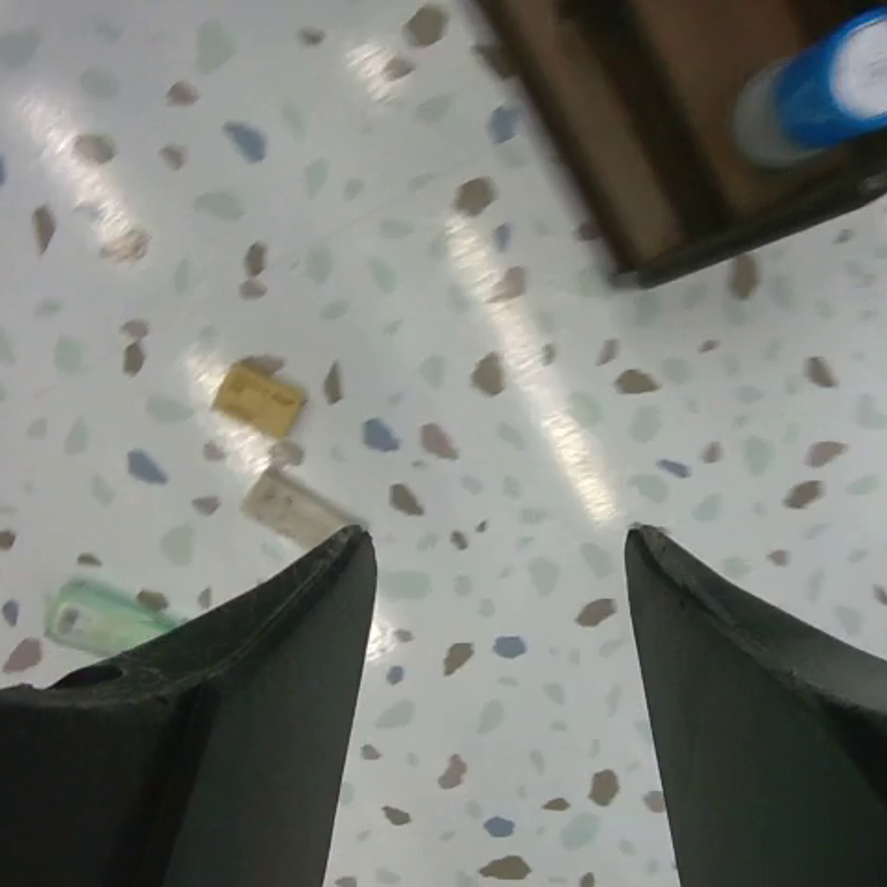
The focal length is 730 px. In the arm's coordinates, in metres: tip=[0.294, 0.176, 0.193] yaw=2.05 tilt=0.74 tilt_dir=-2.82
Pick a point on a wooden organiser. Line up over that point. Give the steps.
Wooden organiser: pixel (634, 82)
Going straight down, the gripper lands at: (444, 433)
Gap right in the image ≈ 0.069 m
Gap up in the image ≈ 0.138 m
Image right, in the arm's axes = (cos(yaw), sin(yaw)) = (cos(2.05), sin(2.05)) = (-0.461, 0.887)
Image up, in the arm's axes = (-sin(yaw), cos(yaw)) = (-0.887, -0.461)
Move = gap right × image right + gap up × image up = 0.069 × (-0.461, 0.887) + 0.138 × (-0.887, -0.461) = (-0.154, -0.002) m
Target = tip + move = (0.294, 0.176) + (-0.154, -0.002) = (0.140, 0.174) m
Distance to move = √((-0.154)² + (-0.002)²) = 0.154 m
Lined up to begin with (within 0.02 m)? 0.154 ≥ 0.02, so no
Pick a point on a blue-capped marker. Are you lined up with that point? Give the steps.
Blue-capped marker: pixel (869, 74)
Going straight down, the gripper lands at: (444, 433)
Gap right in the image ≈ 0.097 m
Gap up in the image ≈ 0.107 m
Image right, in the arm's axes = (cos(yaw), sin(yaw)) = (cos(2.05), sin(2.05)) = (-0.461, 0.887)
Image up, in the arm's axes = (-sin(yaw), cos(yaw)) = (-0.887, -0.461)
Move = gap right × image right + gap up × image up = 0.097 × (-0.461, 0.887) + 0.107 × (-0.887, -0.461) = (-0.140, 0.037) m
Target = tip + move = (0.294, 0.176) + (-0.140, 0.037) = (0.154, 0.213) m
Distance to move = √((-0.140)² + 0.037²) = 0.145 m
Lined up (within 0.02 m)? 0.145 ≥ 0.02, so no
